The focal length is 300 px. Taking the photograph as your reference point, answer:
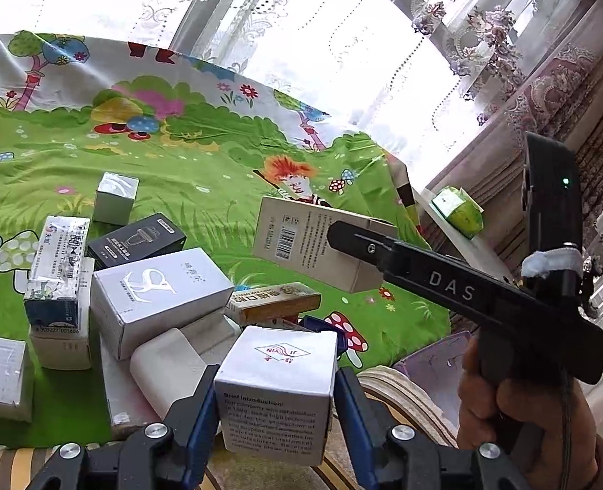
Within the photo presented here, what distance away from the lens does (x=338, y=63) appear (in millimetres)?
685

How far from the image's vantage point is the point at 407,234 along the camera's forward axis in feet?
1.85

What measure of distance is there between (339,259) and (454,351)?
0.51 m

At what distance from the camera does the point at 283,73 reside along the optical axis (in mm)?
659

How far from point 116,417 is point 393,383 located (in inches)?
8.88

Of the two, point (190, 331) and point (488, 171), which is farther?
point (488, 171)

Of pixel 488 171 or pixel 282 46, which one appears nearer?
pixel 282 46

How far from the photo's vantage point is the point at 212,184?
420mm

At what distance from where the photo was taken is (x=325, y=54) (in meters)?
0.65

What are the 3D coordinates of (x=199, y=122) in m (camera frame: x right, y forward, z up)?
(-0.183, 0.516, 0.236)

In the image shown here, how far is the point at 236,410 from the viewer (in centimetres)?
9.4

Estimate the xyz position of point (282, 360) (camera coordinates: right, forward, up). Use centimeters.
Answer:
(-0.6, 10.5, -4.2)

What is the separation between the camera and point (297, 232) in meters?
0.21

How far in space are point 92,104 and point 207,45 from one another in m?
0.29

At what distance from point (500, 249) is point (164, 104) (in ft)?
5.30

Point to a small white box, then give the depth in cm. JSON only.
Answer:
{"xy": [279, 387], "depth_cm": 9.1}

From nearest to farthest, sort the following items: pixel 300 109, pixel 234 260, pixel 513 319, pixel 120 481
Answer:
pixel 120 481, pixel 513 319, pixel 234 260, pixel 300 109

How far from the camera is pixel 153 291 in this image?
154mm
